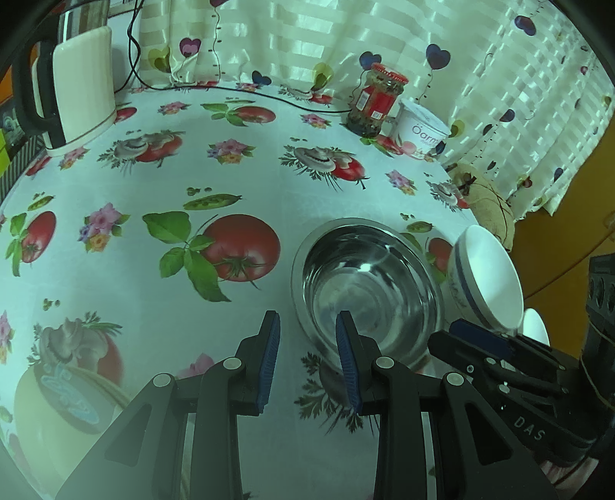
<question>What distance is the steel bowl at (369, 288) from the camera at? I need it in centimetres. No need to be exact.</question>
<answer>Around 20 centimetres</answer>
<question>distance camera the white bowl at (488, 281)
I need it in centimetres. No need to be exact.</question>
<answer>Around 20 centimetres</answer>
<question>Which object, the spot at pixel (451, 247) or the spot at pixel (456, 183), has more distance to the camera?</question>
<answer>The spot at pixel (456, 183)</answer>
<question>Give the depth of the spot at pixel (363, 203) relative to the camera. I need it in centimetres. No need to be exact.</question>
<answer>Around 26 centimetres</answer>
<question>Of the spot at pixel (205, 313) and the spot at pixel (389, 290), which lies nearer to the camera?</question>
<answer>The spot at pixel (205, 313)</answer>
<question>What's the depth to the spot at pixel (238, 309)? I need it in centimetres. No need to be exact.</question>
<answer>Around 16 centimetres</answer>
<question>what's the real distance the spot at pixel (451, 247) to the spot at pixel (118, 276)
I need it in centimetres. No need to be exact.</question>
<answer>Around 37 centimetres</answer>
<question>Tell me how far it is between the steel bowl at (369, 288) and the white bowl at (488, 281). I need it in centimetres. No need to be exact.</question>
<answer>Around 15 centimetres</answer>
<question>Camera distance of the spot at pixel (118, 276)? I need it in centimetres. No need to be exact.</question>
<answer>Around 14 centimetres</answer>
